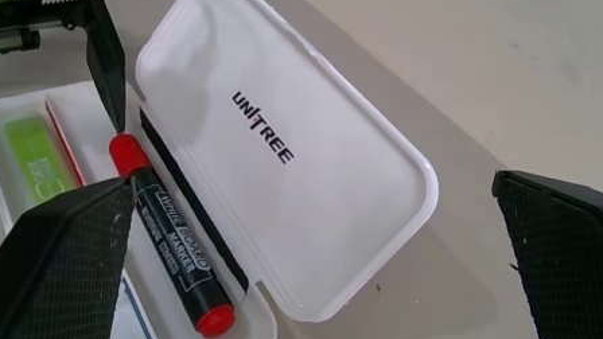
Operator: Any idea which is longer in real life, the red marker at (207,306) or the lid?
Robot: The lid
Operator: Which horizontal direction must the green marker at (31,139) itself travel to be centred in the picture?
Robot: Right
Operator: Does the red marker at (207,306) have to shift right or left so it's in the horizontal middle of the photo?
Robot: Right
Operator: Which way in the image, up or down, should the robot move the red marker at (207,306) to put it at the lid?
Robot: Up
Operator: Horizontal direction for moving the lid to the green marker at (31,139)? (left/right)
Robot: Left
